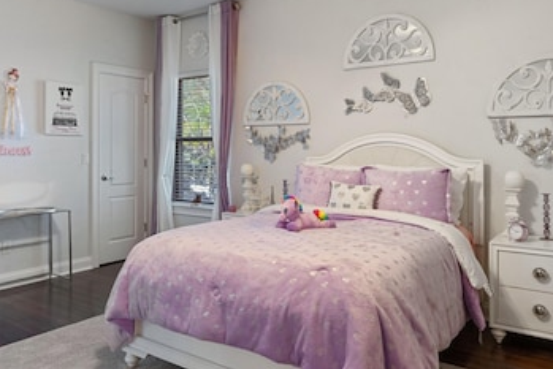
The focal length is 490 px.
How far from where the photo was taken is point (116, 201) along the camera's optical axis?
17.2 ft

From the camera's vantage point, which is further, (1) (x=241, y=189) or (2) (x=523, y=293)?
(1) (x=241, y=189)

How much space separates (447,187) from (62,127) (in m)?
3.56

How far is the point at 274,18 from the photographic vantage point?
15.0 feet

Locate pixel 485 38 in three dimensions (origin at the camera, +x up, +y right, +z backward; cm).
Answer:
(106, 151, -353)

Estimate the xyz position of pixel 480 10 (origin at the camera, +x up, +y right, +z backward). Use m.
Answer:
(1.28, 1.48, -3.54)

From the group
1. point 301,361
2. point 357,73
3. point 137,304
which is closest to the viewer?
point 301,361

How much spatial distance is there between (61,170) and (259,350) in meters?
3.38

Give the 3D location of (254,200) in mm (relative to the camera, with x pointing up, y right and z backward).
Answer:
(-141, -221, -4627)

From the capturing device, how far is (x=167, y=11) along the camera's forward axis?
5146 millimetres

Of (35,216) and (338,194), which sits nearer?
(338,194)

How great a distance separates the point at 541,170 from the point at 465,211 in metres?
0.56

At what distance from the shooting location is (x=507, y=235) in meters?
3.26

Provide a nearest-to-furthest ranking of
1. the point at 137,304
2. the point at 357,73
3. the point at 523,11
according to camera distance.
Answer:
the point at 137,304, the point at 523,11, the point at 357,73

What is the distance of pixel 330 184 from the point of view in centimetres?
374

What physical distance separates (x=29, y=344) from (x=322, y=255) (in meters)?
2.04

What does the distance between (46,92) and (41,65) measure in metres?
0.26

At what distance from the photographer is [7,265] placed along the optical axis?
4298mm

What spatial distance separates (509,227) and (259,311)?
1921 millimetres

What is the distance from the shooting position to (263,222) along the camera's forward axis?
10.8 ft

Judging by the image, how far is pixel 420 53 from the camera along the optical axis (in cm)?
380

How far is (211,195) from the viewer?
208 inches

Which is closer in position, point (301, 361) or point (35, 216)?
point (301, 361)
